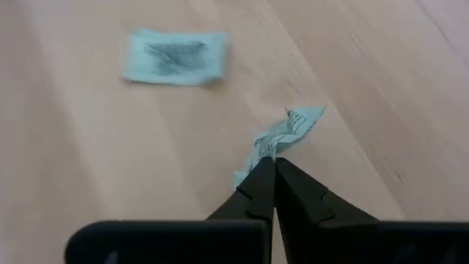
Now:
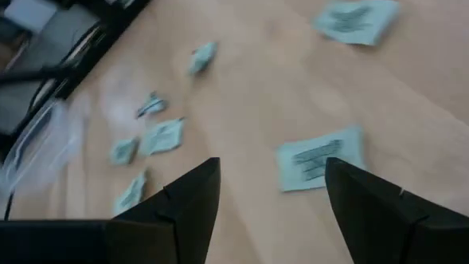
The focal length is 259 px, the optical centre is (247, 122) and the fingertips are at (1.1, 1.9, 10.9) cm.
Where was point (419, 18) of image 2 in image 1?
out of view
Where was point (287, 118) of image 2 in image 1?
[151, 4]
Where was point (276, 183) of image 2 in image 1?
[120, 69]
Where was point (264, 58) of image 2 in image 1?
out of view
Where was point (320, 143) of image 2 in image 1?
[181, 40]
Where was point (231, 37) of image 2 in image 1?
out of view
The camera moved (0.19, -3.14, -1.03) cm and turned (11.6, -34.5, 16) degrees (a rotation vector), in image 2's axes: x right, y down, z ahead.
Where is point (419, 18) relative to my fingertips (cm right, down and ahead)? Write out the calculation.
In image 1: out of view, so can't triangulate
Estimated depth ≈ 16.4 cm
Right of the camera ≈ 11.0 cm
Down from the camera ≈ -6.7 cm
Offset = (right, down, depth) − fingertips = (11.0, -6.7, 16.4) − (1.1, 1.9, 10.9) = (9.9, -8.6, 5.5) cm
Would the fingertips close on that exact spot? no
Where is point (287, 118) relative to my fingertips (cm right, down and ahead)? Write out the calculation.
In image 1: (151, 4)
Lens distortion: small
With the camera's turn undone = (151, 4) rotated by (-11.6, 34.5, -16) degrees = (293, 74)
Disparity in y = 74 − 118 = -44 px
Pixels from centre = 74 − 122 = -48 px
Depth = (focal length × move down − pixels from centre × move ahead) ÷ disparity = (259 × (-3.14) − (-48) × (-1.03)) ÷ (-44) = (-813.26 − 49.44) ÷ (-44) = -862.7 ÷ (-44) = 19.6 cm
Right of the camera = (x − centre x) × depth ÷ focal length = (287 − 247) × 19.6 ÷ 259 = 3.0 cm
Down from the camera = (y − centre y) × depth ÷ focal length = (118 − 122) × 19.6 ÷ 259 = -0.3 cm
Offset = (right, down, depth) − fingertips = (3.0, -0.3, 19.6) − (1.1, 1.9, 10.9) = (1.9, -2.2, 8.7) cm
Would the fingertips close on that exact spot? no
